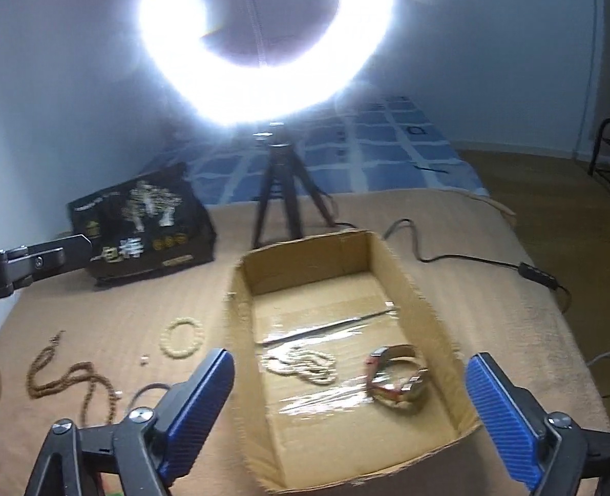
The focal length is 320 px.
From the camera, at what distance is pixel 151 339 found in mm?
362

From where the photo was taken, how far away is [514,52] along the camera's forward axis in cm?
113.5

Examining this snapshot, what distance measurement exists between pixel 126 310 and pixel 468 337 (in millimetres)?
460

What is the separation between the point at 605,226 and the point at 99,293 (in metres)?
1.669

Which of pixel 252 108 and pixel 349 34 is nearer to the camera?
pixel 349 34

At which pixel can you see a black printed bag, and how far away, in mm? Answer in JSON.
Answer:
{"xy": [146, 224], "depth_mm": 434}

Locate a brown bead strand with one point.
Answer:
(74, 381)

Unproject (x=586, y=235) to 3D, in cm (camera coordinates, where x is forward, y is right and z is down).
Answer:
(85.9, 108.0, -6.6)

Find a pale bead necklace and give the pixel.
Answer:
[301, 366]

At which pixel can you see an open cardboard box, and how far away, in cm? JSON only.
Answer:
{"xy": [395, 266], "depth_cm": 32.2}

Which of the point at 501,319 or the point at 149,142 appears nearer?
the point at 501,319

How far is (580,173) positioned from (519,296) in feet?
5.415

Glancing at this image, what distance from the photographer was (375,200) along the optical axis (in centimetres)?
54.7

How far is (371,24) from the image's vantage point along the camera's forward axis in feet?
0.784

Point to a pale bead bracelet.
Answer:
[182, 337]

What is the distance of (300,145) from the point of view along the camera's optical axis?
2.850 feet

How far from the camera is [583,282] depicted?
698mm

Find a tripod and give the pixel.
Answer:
(276, 184)

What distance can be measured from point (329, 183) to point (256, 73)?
0.359 meters

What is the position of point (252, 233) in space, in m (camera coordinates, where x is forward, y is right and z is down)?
(0.516, -0.086, -0.023)

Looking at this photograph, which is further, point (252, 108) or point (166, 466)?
point (252, 108)

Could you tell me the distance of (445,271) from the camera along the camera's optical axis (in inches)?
15.03

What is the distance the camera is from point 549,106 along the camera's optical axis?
126.0 centimetres
